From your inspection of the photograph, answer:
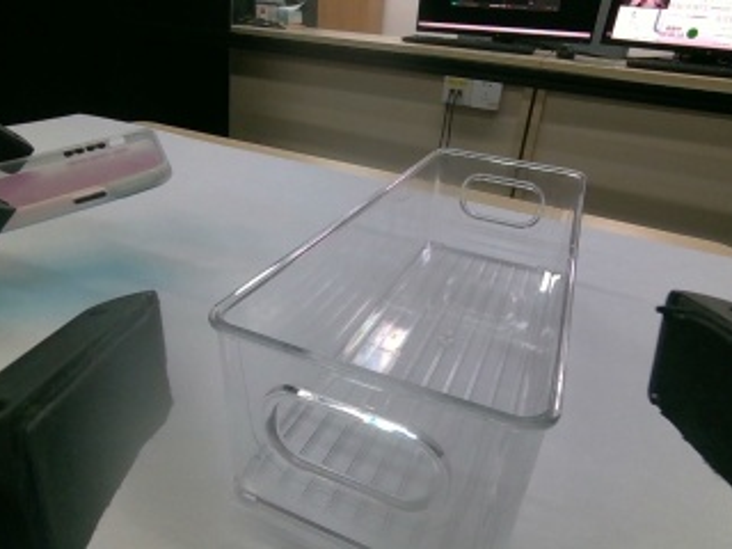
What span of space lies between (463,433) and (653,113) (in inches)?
58.61

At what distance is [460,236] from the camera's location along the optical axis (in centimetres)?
36.7

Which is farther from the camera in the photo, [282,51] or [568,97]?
[568,97]

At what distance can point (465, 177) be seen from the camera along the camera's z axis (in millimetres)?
348

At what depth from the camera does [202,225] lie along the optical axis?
384 mm

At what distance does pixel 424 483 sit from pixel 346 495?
0.083 feet

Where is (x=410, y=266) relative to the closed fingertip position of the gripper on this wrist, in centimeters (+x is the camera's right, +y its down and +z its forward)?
(2.2, -1.4, 22.7)

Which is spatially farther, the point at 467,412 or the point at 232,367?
the point at 232,367

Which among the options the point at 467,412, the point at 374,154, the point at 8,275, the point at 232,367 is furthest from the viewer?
the point at 374,154

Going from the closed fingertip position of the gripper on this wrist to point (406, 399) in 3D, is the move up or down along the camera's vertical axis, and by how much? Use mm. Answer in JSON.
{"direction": "down", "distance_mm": 23}

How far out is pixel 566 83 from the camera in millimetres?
1039

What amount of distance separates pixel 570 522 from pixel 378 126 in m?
1.554

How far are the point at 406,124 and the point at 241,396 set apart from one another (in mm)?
1531

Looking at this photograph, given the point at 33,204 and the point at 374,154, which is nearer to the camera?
the point at 33,204

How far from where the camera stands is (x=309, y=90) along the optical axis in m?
1.665

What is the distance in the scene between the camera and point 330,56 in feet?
4.006

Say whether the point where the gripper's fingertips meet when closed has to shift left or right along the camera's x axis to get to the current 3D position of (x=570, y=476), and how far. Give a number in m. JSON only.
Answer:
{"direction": "right", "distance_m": 0.074}

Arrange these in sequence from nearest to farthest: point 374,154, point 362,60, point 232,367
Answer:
point 232,367
point 362,60
point 374,154

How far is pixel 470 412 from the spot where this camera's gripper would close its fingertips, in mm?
30

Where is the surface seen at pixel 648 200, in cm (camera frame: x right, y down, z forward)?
(80.4, -21.2, 141.1)

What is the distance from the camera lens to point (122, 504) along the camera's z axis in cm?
17.4

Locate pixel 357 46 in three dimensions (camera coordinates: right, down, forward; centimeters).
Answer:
(-1.9, -55.1, 119.8)

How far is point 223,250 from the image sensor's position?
1.151 feet

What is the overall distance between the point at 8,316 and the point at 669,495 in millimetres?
324

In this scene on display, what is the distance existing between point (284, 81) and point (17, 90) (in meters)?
0.842

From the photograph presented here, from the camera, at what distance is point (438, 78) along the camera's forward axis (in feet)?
4.889

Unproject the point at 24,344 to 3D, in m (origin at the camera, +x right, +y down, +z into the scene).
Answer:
(-0.171, 0.035, 0.244)
